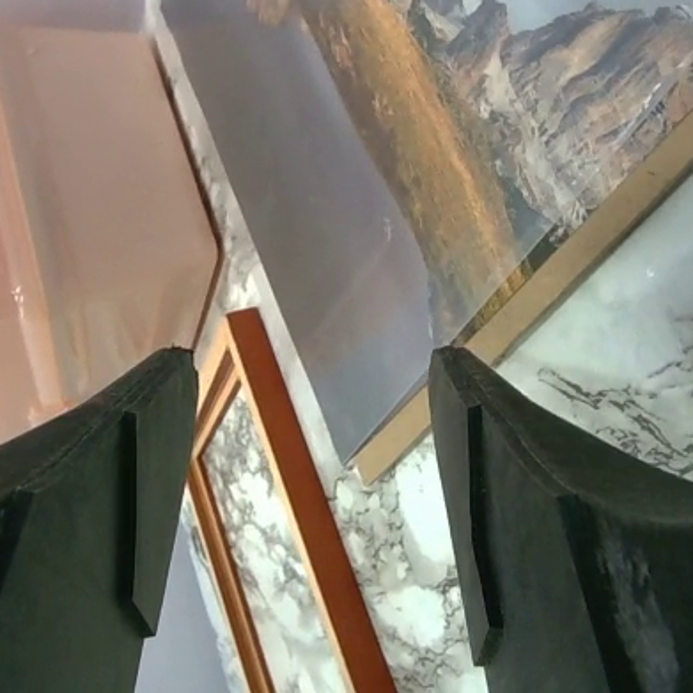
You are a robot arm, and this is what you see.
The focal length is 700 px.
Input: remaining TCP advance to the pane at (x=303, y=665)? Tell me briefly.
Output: 0.8 in ahead.
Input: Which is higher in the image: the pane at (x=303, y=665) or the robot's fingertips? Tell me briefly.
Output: In the image, the robot's fingertips appear higher than the pane at (x=303, y=665).
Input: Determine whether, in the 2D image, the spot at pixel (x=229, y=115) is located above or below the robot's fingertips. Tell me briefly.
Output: In the 2D image, the spot at pixel (x=229, y=115) is above the robot's fingertips.
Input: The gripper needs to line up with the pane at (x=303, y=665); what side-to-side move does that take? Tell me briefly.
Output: For the pane at (x=303, y=665): 0.8 in to the left.
